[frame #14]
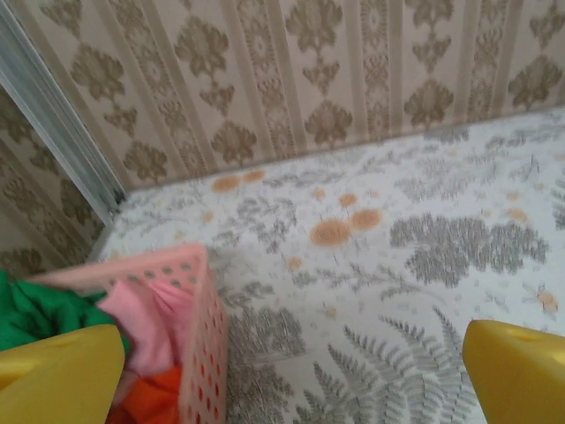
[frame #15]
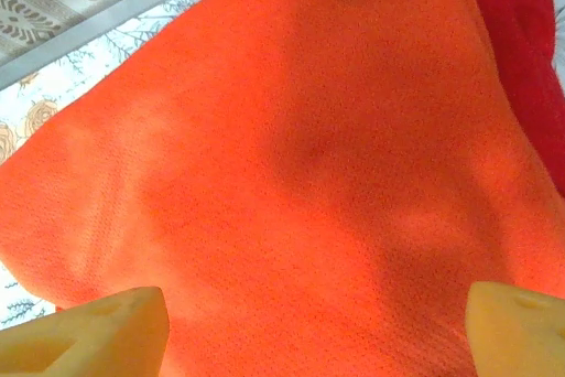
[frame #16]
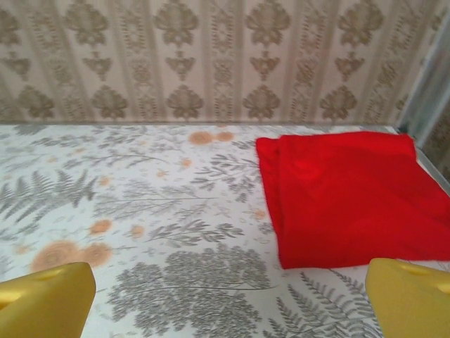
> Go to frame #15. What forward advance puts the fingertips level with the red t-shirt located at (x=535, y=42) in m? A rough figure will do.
The red t-shirt located at (x=535, y=42) is 0.09 m ahead.
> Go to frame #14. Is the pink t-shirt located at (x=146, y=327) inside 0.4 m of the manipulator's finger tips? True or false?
True
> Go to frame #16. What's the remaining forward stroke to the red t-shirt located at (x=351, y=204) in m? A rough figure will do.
I'd say 0.19 m.
